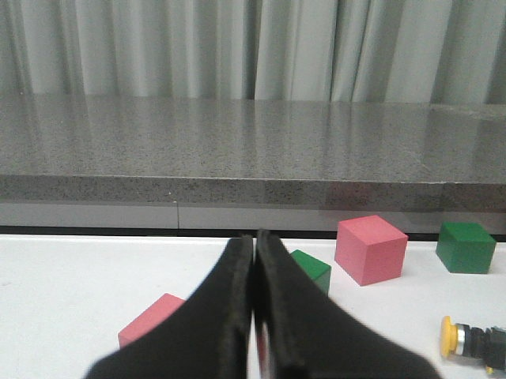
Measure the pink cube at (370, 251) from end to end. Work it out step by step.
Physical span ≈ 9.0 cm
Endpoints: (367, 284), (374, 216)
Span in pixels = √((374 - 367)² + (284 - 216)²) = 68 px
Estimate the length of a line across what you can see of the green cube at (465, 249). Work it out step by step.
Physical span ≈ 6.5 cm
Endpoints: (465, 272), (467, 222)
Span in pixels = √((467 - 465)² + (272 - 222)²) = 50 px
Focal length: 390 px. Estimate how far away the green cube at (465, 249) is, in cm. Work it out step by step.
Distance from the camera = focal length · physical span / span in pixels = 390 · 6.5 / 50 = 50.7 cm
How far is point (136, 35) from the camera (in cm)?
105.8
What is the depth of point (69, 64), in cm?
111.7
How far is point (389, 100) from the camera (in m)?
1.18
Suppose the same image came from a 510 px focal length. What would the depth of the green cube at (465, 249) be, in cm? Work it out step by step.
Distance from the camera = focal length · physical span / span in pixels = 510 · 6.5 / 50 = 66.3 cm
